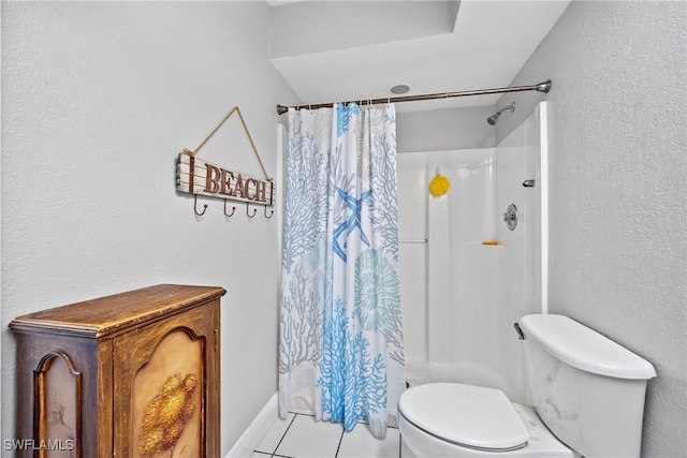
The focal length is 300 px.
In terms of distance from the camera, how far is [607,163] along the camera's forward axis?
1.04 m

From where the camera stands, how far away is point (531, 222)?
5.18 feet

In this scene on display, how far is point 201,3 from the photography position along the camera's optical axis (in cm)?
116

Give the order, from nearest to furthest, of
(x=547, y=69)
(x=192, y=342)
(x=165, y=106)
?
(x=192, y=342), (x=165, y=106), (x=547, y=69)

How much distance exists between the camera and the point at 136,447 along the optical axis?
620mm

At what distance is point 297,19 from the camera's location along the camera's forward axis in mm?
1682

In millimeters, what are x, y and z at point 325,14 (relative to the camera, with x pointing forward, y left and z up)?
(1642, 98, 1187)

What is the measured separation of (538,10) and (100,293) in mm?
1946

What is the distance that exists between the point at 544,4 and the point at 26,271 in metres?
1.97

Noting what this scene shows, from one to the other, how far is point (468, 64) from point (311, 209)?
1279 mm

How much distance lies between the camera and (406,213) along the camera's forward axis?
7.77 ft

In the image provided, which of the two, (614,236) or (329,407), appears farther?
(329,407)

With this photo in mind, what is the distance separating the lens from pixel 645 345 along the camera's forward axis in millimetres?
862

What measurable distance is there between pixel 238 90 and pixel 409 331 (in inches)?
79.2

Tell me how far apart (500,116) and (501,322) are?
148 cm

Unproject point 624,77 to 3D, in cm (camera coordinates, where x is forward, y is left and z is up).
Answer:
(96, -91, 49)

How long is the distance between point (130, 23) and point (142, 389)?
39.3 inches

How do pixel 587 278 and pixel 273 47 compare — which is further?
pixel 273 47

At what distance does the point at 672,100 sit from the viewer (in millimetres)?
789

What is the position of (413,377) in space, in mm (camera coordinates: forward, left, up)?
(2221, -526, -1108)

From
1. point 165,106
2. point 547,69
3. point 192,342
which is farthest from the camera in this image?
point 547,69

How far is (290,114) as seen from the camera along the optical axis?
5.90 feet

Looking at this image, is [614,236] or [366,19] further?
[366,19]
